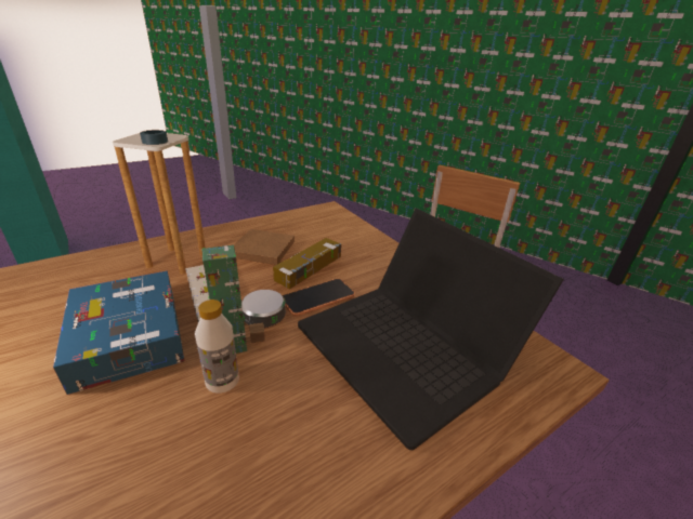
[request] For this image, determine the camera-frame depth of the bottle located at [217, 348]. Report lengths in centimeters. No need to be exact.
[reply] 54 cm
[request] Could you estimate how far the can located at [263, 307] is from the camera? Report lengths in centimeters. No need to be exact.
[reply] 71 cm
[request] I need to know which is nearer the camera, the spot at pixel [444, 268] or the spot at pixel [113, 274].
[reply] the spot at pixel [444, 268]
